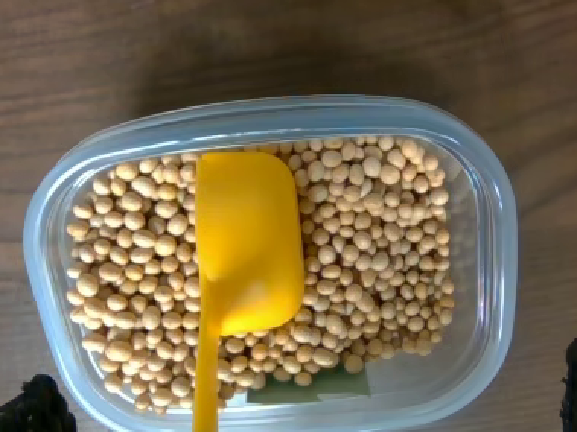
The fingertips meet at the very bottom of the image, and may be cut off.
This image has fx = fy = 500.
Q1. Which one's closer to my fingers, the yellow scoop @ (247,242) or the tan beans @ (366,250)? Answer in JSON.
A1. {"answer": "yellow scoop"}

